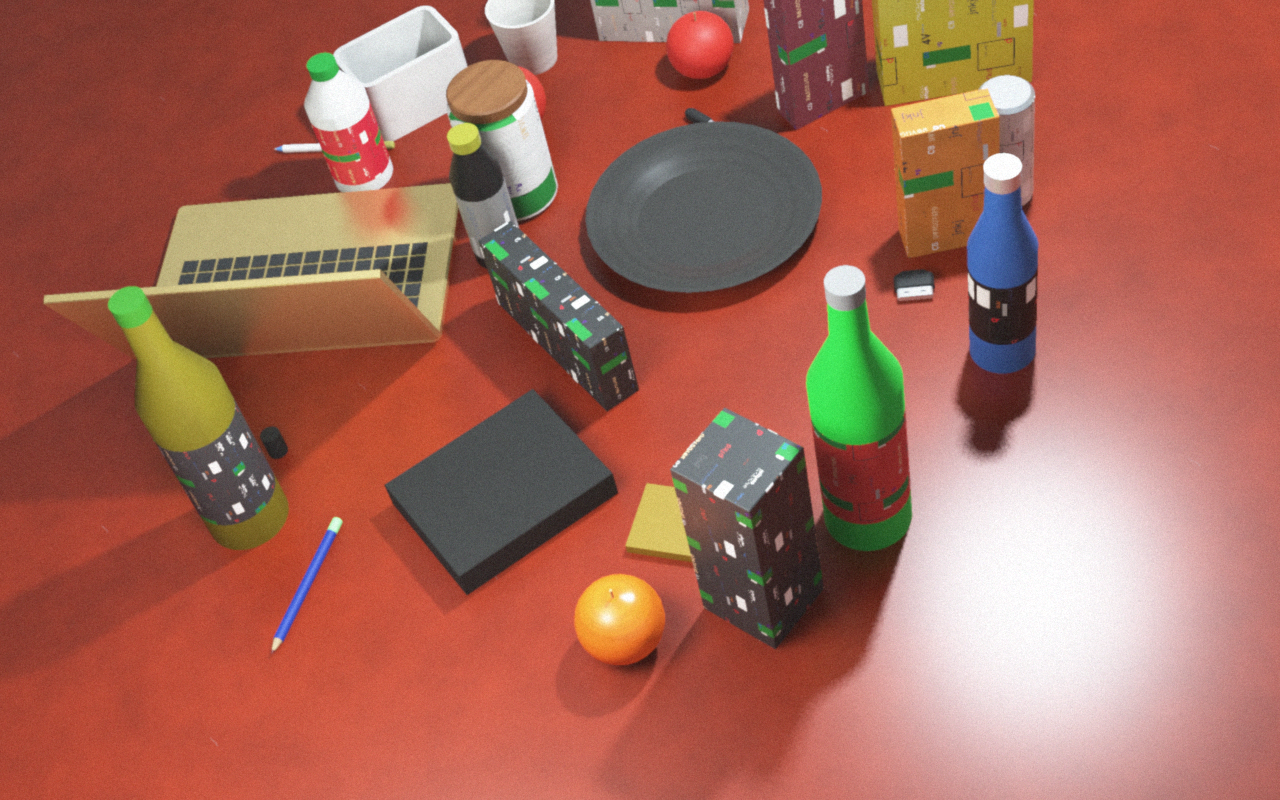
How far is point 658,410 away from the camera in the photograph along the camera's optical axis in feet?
5.41

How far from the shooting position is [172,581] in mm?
1614

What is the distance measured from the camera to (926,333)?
1.66m

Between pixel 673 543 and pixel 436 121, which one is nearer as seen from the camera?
pixel 673 543

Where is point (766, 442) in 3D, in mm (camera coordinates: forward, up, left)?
(1354, -32, -96)

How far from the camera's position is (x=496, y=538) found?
5.078ft

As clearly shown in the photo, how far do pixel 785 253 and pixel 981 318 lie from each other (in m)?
0.23

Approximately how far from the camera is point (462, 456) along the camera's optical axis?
5.286ft

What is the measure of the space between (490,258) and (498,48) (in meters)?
0.42

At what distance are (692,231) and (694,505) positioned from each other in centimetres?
48.1

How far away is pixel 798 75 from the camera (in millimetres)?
1804

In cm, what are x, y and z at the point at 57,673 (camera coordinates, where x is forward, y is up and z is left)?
(157.0, -24.2, 51.5)

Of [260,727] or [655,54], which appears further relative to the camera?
[655,54]

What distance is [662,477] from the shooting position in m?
1.60

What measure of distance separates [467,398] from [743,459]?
42.7 cm

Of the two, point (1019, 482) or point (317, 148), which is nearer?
point (1019, 482)

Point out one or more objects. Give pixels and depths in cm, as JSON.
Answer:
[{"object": "bin", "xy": [405, 69], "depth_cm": 189.4}, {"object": "box", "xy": [560, 315], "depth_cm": 161.7}]

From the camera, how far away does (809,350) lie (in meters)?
1.67
